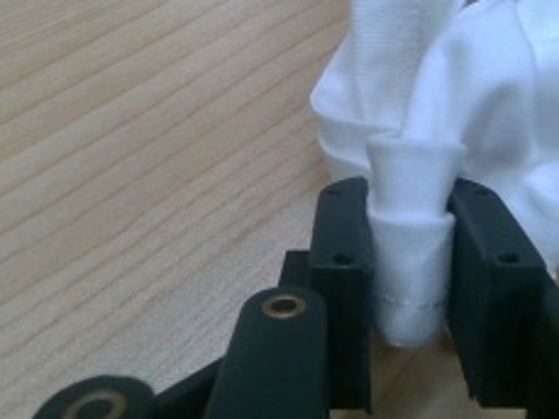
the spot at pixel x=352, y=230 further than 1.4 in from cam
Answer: Yes.
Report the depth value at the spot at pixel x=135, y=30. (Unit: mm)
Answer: About 156 mm.
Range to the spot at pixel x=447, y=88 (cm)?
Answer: About 8.2 cm.
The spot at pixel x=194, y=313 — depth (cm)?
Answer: About 11.6 cm.
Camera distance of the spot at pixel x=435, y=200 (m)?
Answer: About 0.081 m.
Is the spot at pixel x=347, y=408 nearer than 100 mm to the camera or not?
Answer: Yes.
